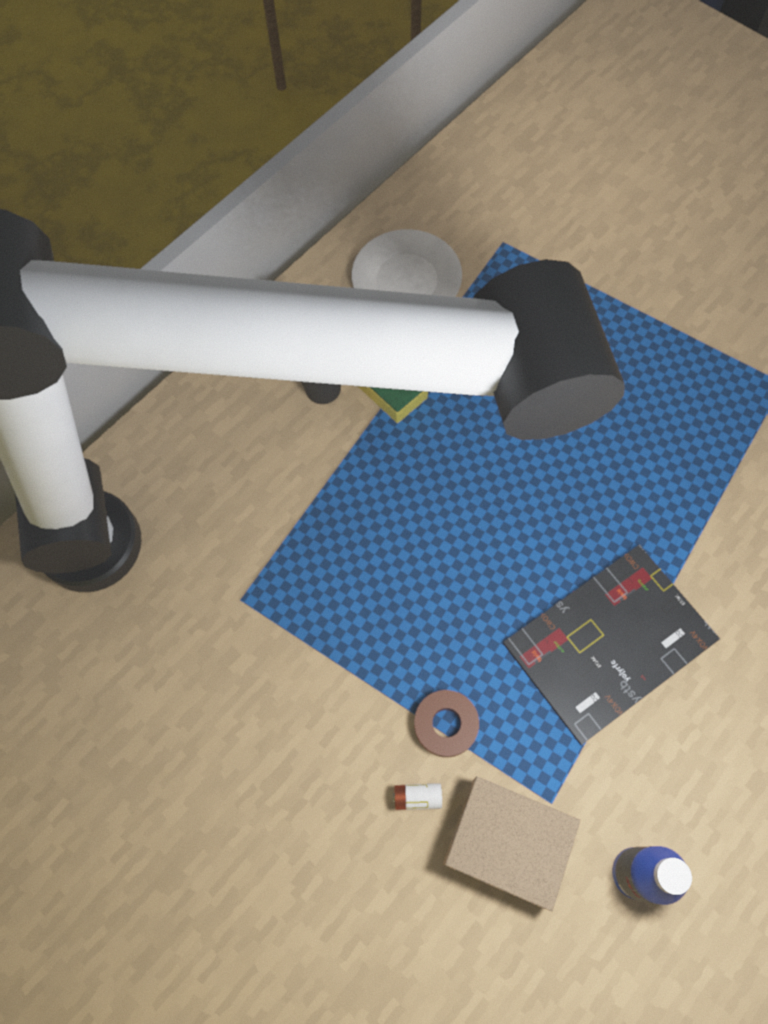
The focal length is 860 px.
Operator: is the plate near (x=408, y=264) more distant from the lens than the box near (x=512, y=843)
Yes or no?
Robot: yes
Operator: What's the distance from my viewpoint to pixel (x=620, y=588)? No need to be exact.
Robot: 101 centimetres from the camera.
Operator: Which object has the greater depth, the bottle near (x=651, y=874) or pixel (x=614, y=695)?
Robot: Pixel (x=614, y=695) is farther.
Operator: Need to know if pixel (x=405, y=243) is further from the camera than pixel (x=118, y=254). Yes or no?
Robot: no
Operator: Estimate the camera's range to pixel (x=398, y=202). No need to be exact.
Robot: Pixel (x=398, y=202) sits about 124 centimetres away.
